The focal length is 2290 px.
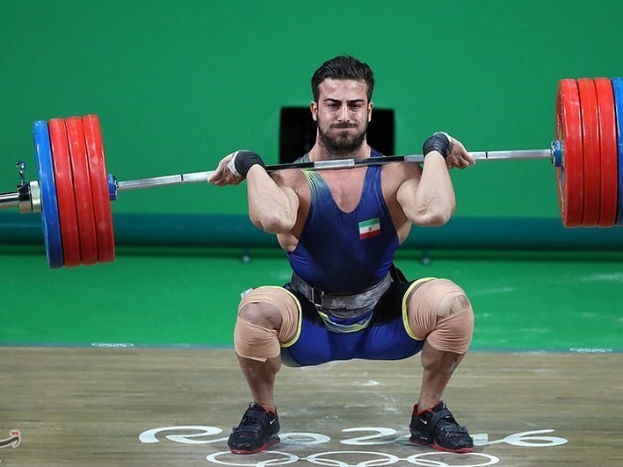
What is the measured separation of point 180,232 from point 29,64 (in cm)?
168

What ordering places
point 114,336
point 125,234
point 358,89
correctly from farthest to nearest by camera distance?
point 125,234 → point 114,336 → point 358,89

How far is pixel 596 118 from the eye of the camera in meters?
7.43

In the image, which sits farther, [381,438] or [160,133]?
[160,133]

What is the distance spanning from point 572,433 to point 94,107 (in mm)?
8428

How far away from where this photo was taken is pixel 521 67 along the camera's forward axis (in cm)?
1541

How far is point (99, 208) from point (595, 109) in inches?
64.5

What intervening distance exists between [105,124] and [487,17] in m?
2.70

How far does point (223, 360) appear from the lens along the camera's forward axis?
9.63 meters

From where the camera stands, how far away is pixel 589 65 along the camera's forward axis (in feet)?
50.3

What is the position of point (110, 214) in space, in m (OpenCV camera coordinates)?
(-0.65, -0.06, 7.44)

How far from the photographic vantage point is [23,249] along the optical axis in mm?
15768

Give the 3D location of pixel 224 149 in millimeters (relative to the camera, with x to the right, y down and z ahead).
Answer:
(-594, -573, 15644)

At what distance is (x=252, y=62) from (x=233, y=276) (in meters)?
1.94

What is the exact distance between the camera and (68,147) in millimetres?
7324

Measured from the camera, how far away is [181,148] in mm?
15583

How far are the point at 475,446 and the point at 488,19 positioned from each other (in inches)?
327

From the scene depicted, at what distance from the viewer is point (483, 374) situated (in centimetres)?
917

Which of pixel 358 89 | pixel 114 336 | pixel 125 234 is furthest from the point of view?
pixel 125 234

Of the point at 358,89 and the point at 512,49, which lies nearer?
the point at 358,89

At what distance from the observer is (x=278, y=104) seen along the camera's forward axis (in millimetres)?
15494

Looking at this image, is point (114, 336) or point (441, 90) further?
point (441, 90)

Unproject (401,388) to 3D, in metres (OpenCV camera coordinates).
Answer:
(0.35, 0.60, 8.83)
